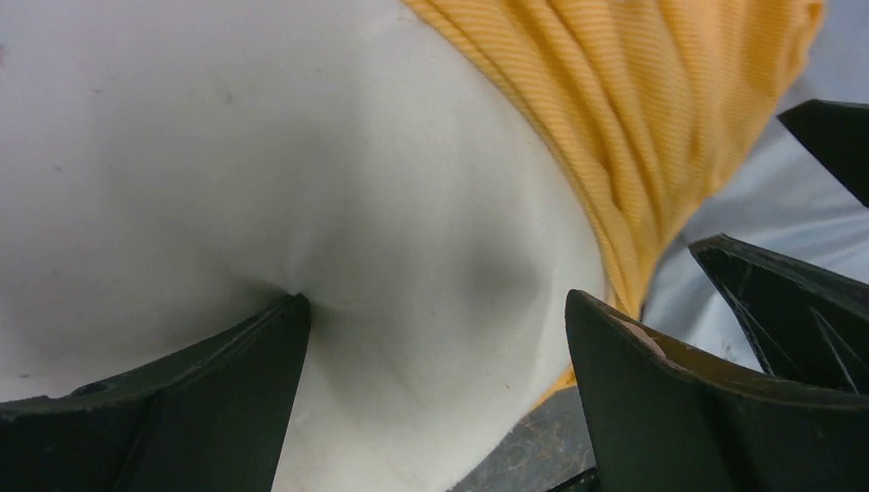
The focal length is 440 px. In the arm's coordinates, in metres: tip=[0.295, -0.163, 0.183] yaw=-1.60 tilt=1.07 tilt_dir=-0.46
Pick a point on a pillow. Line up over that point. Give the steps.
Pillow: at (256, 174)
Where the gripper would land: (421, 300)
Offset right in the picture ≈ -0.054 m
Offset up in the picture ≈ 0.039 m
Picture right, in the arm's axes = (cos(yaw), sin(yaw)) = (cos(-1.60), sin(-1.60)) = (-0.029, -1.000)
Picture up, in the arm's axes = (-sin(yaw), cos(yaw)) = (1.000, -0.029)
Move = offset right * picture right + offset up * picture up = -0.054 * (-0.029, -1.000) + 0.039 * (1.000, -0.029) = (0.041, 0.053) m
Target = tip + move = (0.295, -0.163) + (0.041, 0.053) = (0.336, -0.110) m
Distance to move = sqrt(0.041^2 + 0.053^2) = 0.067 m
Lined up before moving (within 0.02 m)? 0.067 >= 0.02, so no
